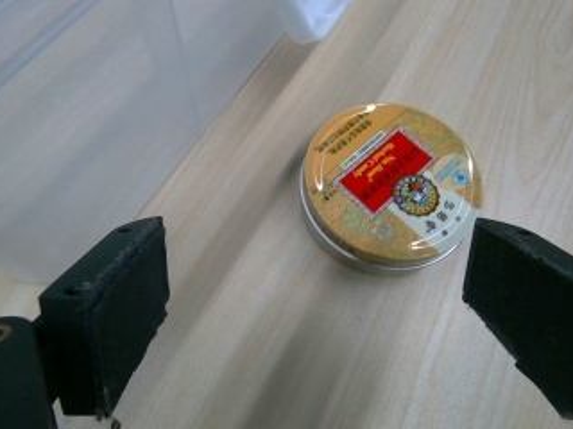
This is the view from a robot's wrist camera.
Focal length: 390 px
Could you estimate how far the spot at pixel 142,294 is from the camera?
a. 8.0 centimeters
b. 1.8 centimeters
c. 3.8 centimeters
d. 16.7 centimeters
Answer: a
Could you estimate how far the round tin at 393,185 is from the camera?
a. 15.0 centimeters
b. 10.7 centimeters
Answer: a
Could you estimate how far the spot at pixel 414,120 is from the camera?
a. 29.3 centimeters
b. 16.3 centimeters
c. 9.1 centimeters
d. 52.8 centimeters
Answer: b
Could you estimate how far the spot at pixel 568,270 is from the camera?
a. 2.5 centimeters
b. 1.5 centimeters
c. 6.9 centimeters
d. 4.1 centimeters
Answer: c
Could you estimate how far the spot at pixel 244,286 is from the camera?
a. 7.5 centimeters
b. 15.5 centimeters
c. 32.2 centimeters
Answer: b
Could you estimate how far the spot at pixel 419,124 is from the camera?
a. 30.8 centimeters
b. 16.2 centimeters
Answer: b
